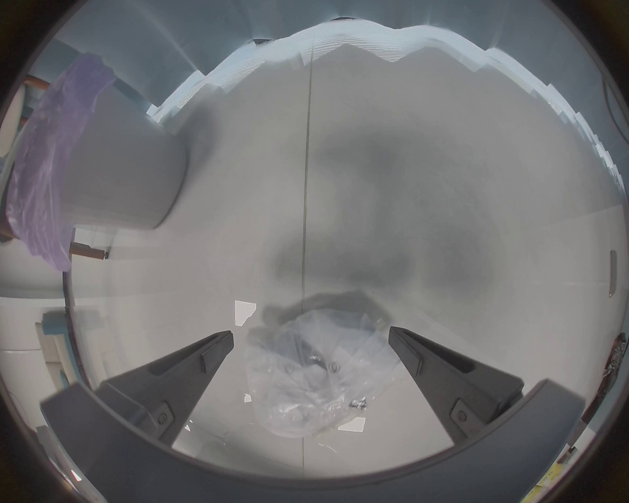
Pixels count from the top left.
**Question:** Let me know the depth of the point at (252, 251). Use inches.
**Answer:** 6.9 in

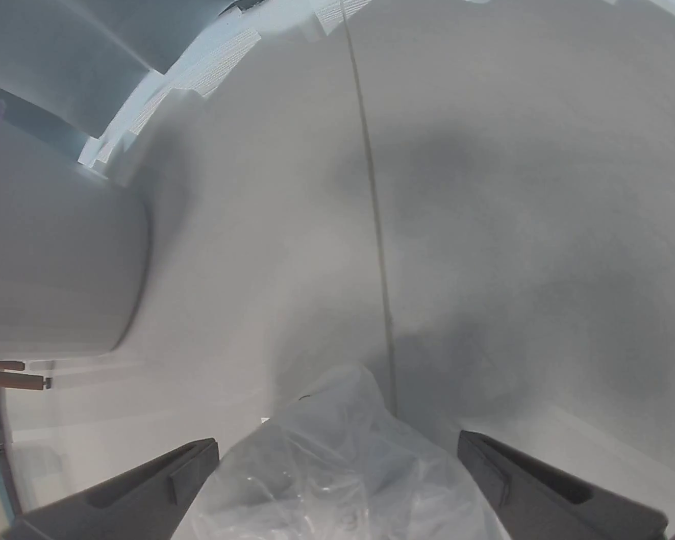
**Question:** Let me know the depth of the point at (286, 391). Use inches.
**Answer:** 5.2 in

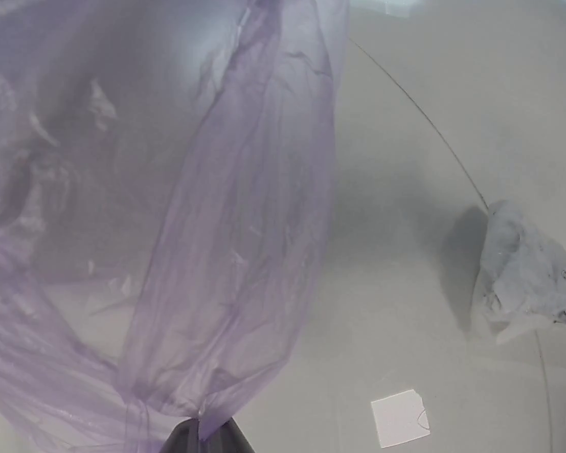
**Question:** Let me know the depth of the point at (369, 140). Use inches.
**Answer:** 11.1 in

